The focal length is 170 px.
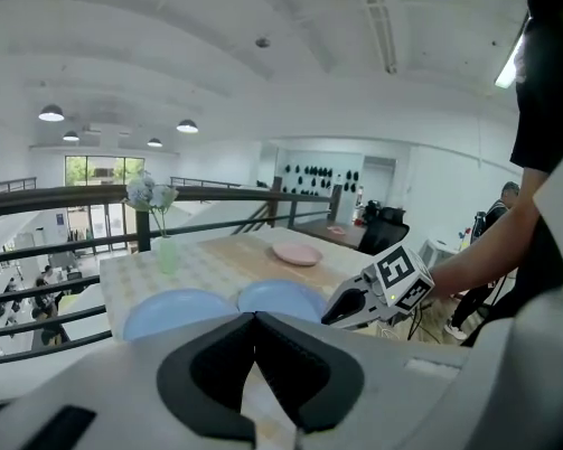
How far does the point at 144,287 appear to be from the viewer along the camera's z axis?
37.7 centimetres

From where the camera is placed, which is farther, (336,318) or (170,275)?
(170,275)

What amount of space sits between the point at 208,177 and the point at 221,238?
4.70 m

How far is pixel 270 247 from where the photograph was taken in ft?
2.89

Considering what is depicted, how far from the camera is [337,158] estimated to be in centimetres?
449.1

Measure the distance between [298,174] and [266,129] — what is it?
6.004 feet

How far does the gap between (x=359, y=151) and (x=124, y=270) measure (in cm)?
503.1

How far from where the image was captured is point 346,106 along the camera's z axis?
275.5cm

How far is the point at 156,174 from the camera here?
4.92 metres

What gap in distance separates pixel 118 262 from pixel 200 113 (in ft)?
18.93

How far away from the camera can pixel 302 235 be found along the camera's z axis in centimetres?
121.9

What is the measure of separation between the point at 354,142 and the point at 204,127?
169.30 inches

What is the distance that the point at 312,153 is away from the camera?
4.79 m

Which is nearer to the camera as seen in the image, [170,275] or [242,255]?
[170,275]

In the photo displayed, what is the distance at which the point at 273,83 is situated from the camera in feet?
10.77

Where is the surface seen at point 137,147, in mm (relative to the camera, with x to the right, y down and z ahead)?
(-4726, -2695, 4169)

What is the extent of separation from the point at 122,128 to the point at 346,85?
607.0 centimetres

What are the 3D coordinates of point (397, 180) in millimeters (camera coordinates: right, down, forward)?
(2790, -1043, 3690)

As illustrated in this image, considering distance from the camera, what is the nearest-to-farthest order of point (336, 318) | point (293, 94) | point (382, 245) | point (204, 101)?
1. point (336, 318)
2. point (382, 245)
3. point (293, 94)
4. point (204, 101)

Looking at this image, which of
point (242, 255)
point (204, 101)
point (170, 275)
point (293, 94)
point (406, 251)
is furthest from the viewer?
point (204, 101)

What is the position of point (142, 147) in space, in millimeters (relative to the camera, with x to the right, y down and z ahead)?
(-4626, -2740, 4337)

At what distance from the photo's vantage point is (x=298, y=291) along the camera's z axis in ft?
1.65

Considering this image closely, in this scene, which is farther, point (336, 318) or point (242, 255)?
point (242, 255)
